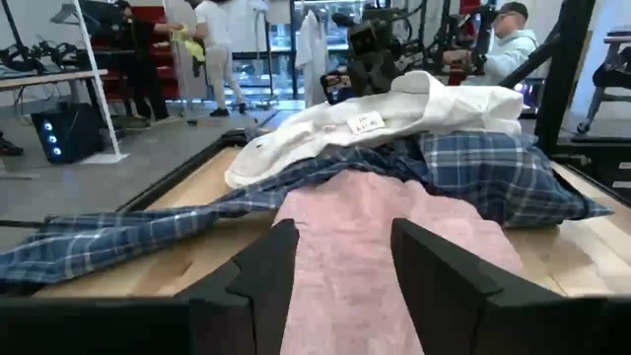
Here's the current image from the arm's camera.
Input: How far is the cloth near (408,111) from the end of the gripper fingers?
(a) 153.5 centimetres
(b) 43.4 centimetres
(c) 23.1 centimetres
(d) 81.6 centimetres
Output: b
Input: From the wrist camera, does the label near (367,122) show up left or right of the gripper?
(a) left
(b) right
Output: b
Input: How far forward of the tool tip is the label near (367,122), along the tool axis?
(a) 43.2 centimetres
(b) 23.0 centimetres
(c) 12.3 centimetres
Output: a
